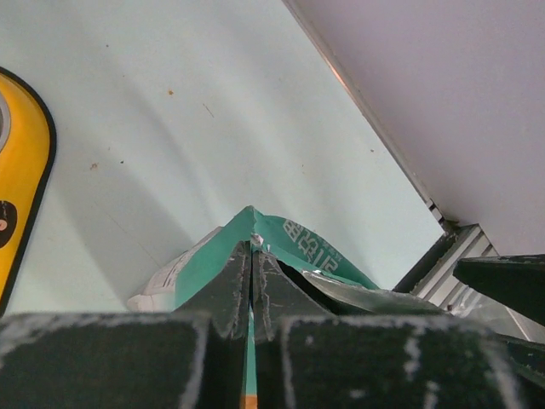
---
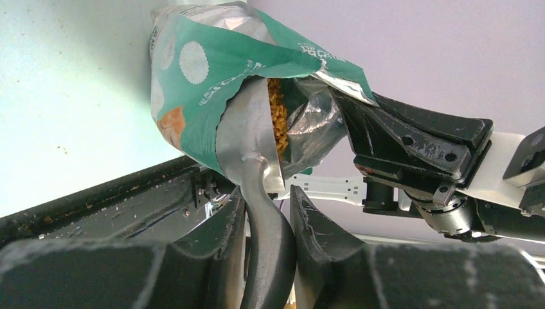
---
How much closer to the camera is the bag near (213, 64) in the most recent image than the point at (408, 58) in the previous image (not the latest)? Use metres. 0.402 m.
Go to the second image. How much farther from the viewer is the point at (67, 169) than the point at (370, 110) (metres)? 0.083 m.
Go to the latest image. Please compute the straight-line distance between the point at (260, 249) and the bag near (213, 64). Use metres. 0.161 m.
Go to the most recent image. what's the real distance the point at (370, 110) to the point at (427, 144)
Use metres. 0.052 m.
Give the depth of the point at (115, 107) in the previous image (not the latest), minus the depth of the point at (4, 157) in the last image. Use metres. 0.222 m.
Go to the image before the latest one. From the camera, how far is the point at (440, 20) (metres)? 0.551 m.
